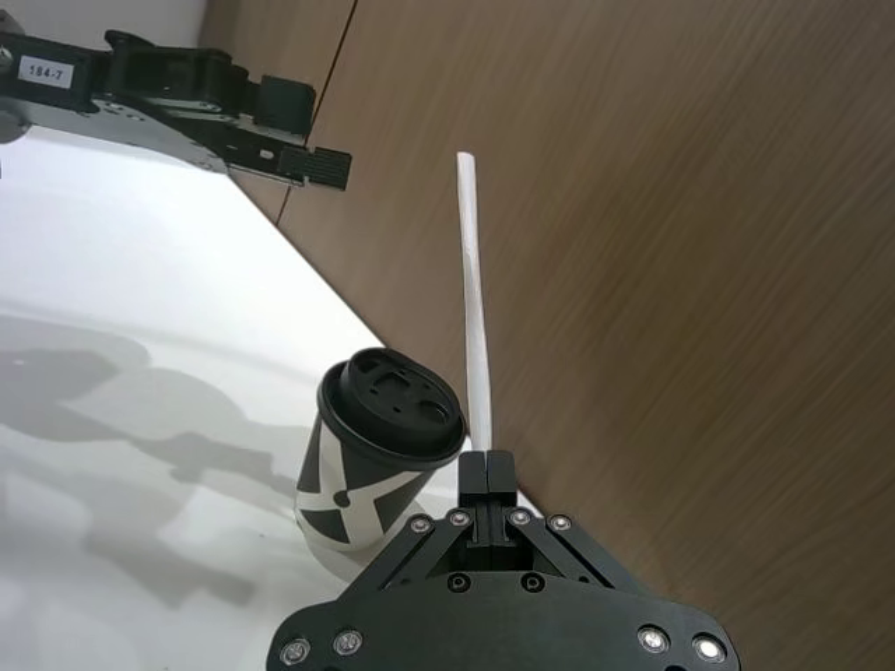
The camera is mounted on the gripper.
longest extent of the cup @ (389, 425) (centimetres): 12.3
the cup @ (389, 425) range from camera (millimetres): 288
